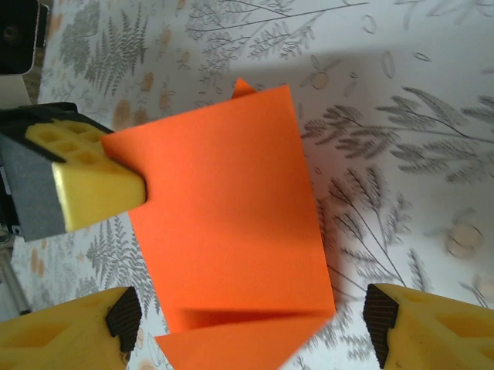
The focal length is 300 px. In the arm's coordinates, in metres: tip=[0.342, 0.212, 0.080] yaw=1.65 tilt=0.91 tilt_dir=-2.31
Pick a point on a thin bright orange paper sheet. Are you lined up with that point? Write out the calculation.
Thin bright orange paper sheet: at (227, 227)
Going straight down, the gripper lands at: (345, 275)
Error right in the image ≈ -0.037 m
Error up in the image ≈ 0.024 m
Image right, in the arm's axes = (cos(yaw), sin(yaw)) = (cos(1.65), sin(1.65)) = (-0.079, 0.997)
Image up, in the arm's axes = (-sin(yaw), cos(yaw)) = (-0.997, -0.079)
Move = error right × image right + error up × image up = -0.037 × (-0.079, 0.997) + 0.024 × (-0.997, -0.079) = (-0.021, -0.039) m
Goal = tip + move = (0.342, 0.212) + (-0.021, -0.039) = (0.321, 0.173) m
Distance to move = √((-0.021)² + (-0.039)²) = 0.044 m
Lined up (within 0.02 m)? 0.044 ≥ 0.02, so no
